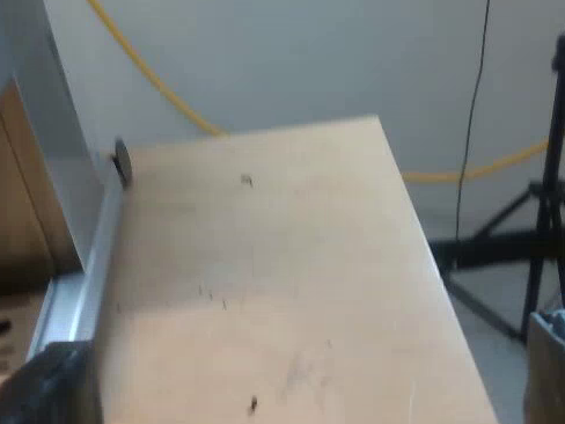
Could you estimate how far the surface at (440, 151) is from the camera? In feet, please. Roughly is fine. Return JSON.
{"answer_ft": 5}

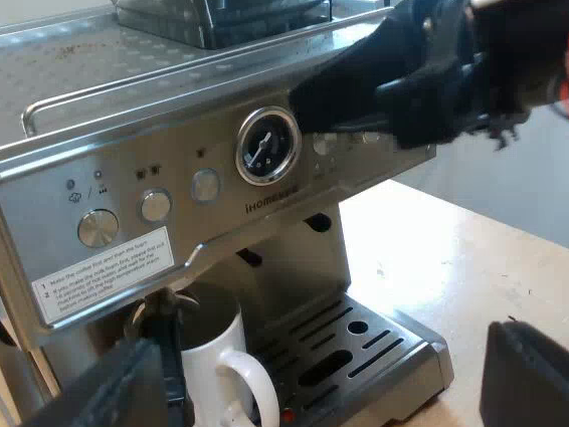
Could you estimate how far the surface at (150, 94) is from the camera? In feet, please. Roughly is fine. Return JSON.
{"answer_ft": 1}

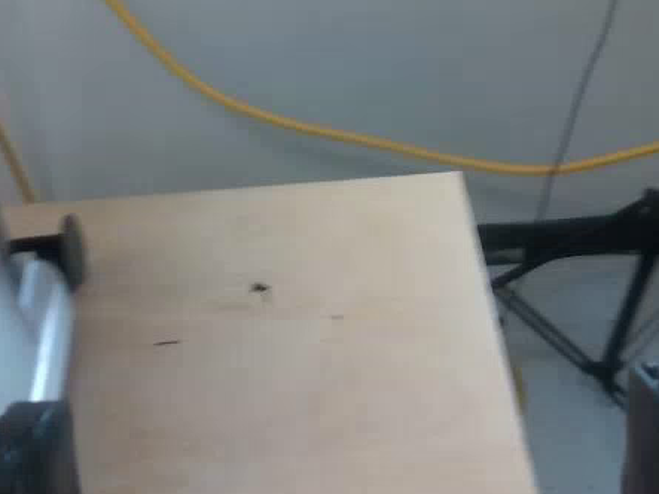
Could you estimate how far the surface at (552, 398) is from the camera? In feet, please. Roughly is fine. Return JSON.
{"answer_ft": 5}

